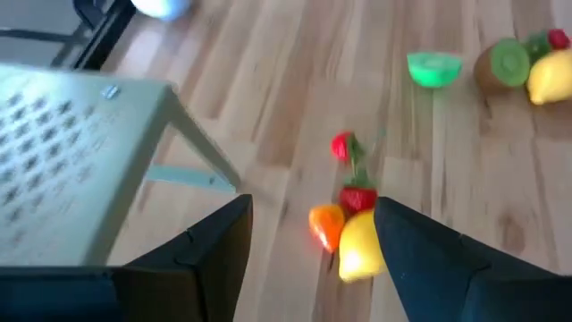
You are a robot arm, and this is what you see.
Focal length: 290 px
In a NumPy image array indexed as img[row, col] with row 0 at the top, is the row index of the yellow lemon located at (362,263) smaller than that of the red strawberry located at (356,199)?
no
In the camera image, if the gripper moves a little to the left, is it moving toward or away from the yellow lemon?
away from
